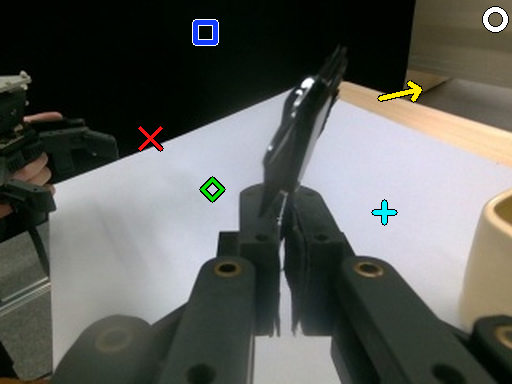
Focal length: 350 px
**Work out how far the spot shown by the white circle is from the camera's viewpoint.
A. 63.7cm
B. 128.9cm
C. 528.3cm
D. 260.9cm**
B.

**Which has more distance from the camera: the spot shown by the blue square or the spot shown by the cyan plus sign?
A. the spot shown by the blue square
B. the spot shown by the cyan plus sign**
A.

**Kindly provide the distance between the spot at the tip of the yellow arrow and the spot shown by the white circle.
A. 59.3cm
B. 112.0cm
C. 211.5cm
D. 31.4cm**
A.

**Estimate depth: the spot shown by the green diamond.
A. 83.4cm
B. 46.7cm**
B.

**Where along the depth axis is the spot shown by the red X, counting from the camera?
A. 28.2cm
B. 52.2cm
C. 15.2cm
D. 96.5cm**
D.

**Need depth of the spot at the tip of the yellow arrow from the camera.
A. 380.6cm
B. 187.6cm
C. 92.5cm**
B.

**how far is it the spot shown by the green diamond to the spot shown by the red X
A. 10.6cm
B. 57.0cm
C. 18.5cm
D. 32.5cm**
B.

